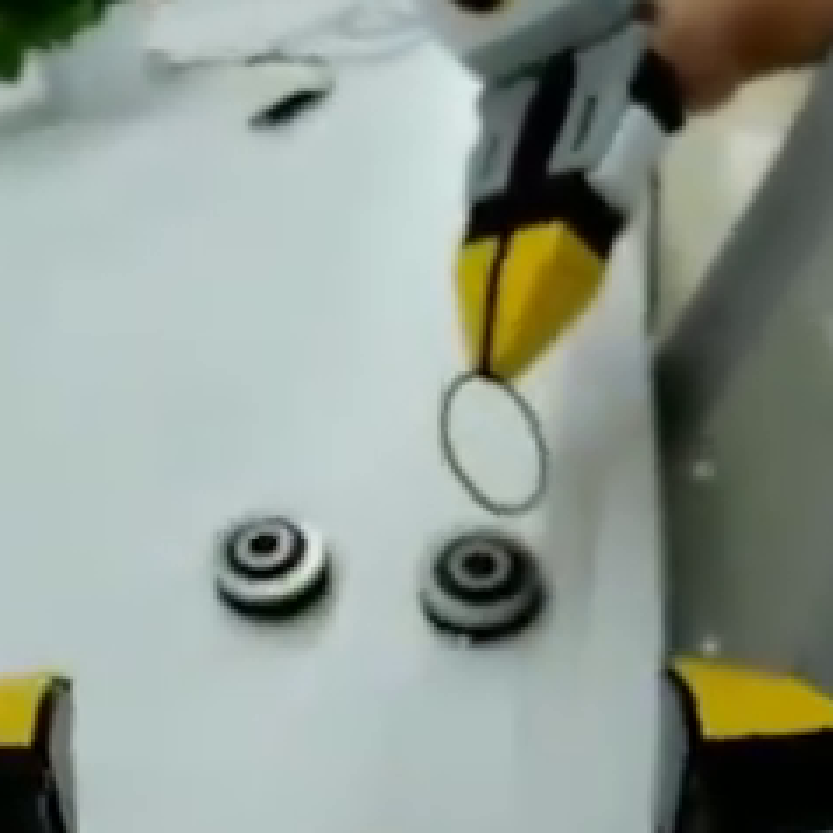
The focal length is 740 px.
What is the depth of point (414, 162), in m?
0.596
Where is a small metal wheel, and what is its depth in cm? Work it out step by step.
Position in the image: (274, 561)
Endpoints: (215, 567), (330, 567)
Size in the image = 330 - 215 = 115 px
Actual size ≈ 4.1 cm
Depth = focal length × actual size / size in the image = 740 × 4.1 / 115 = 26.4 cm
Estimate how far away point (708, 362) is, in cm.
33.6
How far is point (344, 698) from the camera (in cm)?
22.3
